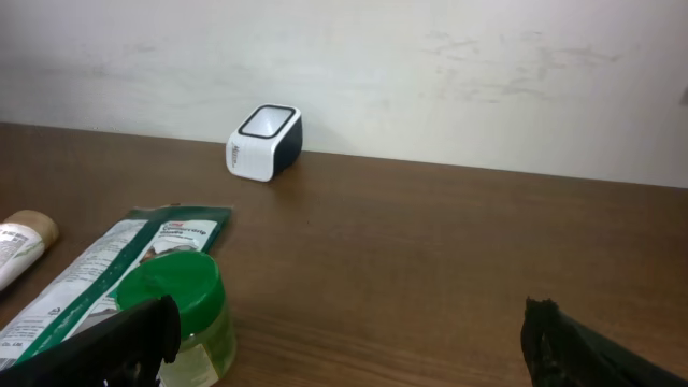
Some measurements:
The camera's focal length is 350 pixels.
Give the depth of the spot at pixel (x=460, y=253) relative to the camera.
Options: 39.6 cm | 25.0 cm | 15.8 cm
39.6 cm
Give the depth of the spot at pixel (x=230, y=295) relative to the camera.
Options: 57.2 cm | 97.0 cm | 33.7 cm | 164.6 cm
33.7 cm
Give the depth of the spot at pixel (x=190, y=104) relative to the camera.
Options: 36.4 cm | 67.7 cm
67.7 cm
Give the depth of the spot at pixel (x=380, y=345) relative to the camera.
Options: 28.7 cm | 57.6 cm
28.7 cm
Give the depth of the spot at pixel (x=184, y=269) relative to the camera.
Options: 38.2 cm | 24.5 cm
24.5 cm
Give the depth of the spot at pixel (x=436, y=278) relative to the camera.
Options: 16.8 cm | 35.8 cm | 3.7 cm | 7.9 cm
35.8 cm
